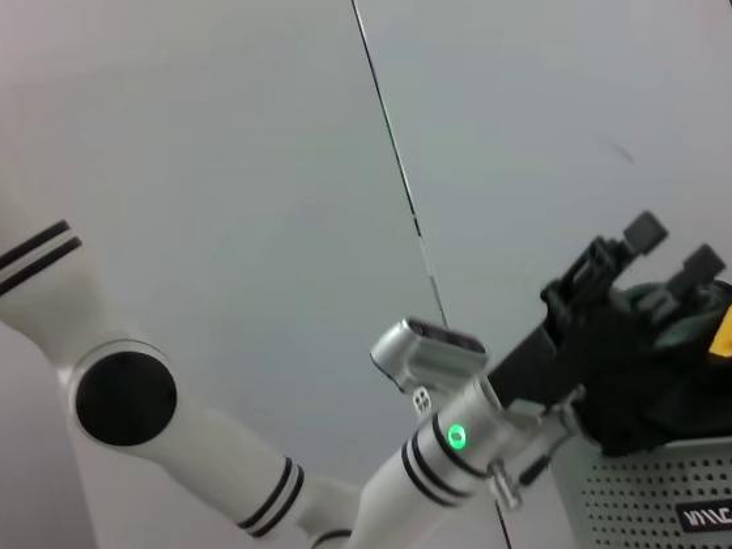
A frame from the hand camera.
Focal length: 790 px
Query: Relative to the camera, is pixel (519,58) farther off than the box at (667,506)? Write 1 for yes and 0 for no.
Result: 1
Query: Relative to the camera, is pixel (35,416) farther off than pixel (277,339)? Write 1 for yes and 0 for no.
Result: 1
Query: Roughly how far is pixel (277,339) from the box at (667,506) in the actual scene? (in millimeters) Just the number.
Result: 414
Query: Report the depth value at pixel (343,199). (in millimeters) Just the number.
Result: 839
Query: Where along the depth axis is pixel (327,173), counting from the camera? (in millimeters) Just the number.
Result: 842
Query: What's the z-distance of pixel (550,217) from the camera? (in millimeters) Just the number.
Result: 843
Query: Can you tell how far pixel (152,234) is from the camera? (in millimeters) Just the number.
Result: 822
